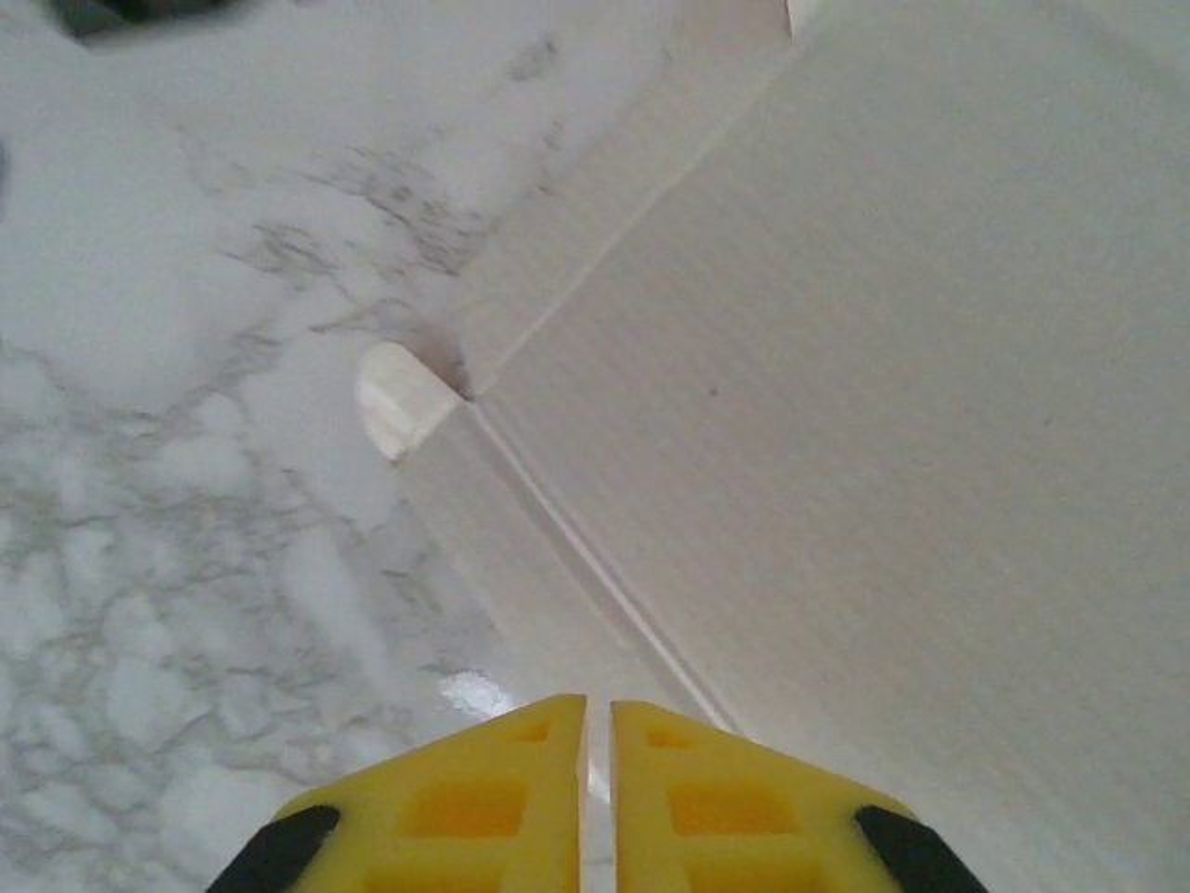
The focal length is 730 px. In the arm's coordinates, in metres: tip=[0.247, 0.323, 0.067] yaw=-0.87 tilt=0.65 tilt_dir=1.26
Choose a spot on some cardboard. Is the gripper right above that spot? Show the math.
Cardboard: pixel (811, 464)
Going straight down, the gripper lands at: (705, 665)
Offset right in the image ≈ 0.021 m
Offset up in the image ≈ 0.039 m
Image right, in the arm's axes = (cos(yaw), sin(yaw)) = (cos(-0.87), sin(-0.87)) = (0.645, -0.764)
Image up, in the arm's axes = (-sin(yaw), cos(yaw)) = (0.764, 0.645)
Move = offset right × image right + offset up × image up = 0.021 × (0.645, -0.764) + 0.039 × (0.764, 0.645) = (0.043, 0.009) m
New position = tip + move = (0.247, 0.323) + (0.043, 0.009) = (0.290, 0.332) m
Length of the move = √(0.043² + 0.009²) = 0.044 m
Lined up (within 0.02 m)? 0.044 ≥ 0.02, so no
